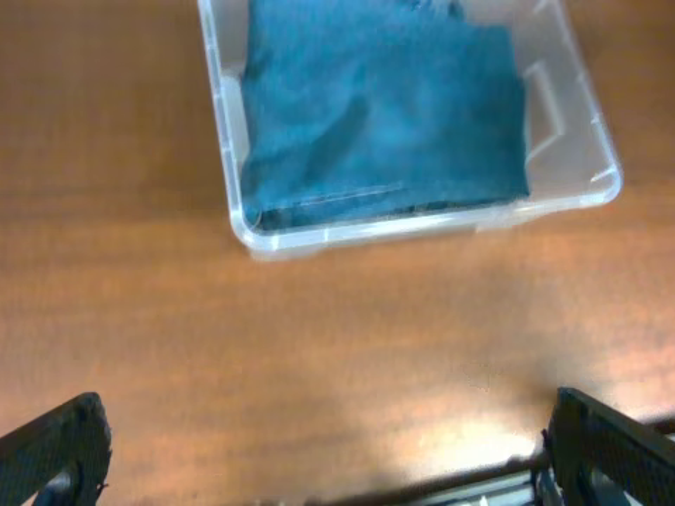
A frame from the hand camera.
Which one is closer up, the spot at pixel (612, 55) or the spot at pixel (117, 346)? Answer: The spot at pixel (117, 346)
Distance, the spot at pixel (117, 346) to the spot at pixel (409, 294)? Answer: 31.2 centimeters
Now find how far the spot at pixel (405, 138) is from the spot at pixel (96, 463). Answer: 38.6 centimeters
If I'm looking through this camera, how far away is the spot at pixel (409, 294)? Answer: 52.4 centimeters
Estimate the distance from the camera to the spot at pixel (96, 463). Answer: 9.2 centimeters
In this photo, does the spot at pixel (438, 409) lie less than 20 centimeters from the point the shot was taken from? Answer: No
